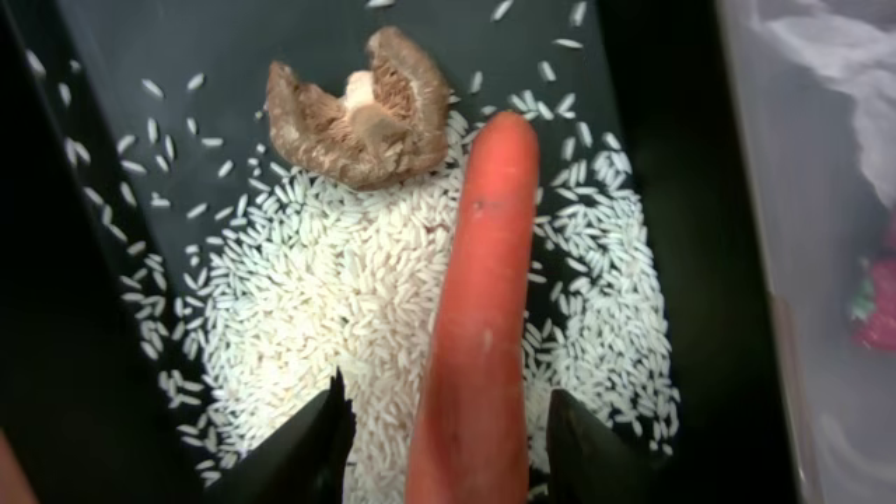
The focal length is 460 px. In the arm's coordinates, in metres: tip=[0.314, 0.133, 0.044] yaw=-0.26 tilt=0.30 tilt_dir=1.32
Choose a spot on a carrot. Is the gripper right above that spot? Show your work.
Carrot: at (480, 396)
Going straight down, the gripper lands at: (444, 401)
Offset right in the image ≈ 0.008 m
Offset up in the image ≈ 0.001 m
Image right, in the arm's axes = (cos(yaw), sin(yaw)) = (cos(-0.26), sin(-0.26)) = (0.966, -0.257)
Image up, in the arm's axes = (-sin(yaw), cos(yaw)) = (0.257, 0.966)
Move = offset right × image right + offset up × image up = 0.008 × (0.966, -0.257) + 0.001 × (0.257, 0.966) = (0.008, -0.001) m
New position = tip + move = (0.314, 0.133) + (0.008, -0.001) = (0.322, 0.132) m
Length of the move = √(0.008² + (-0.001)²) = 0.008 m
Lined up (within 0.02 m)? 0.008 < 0.02, so yes
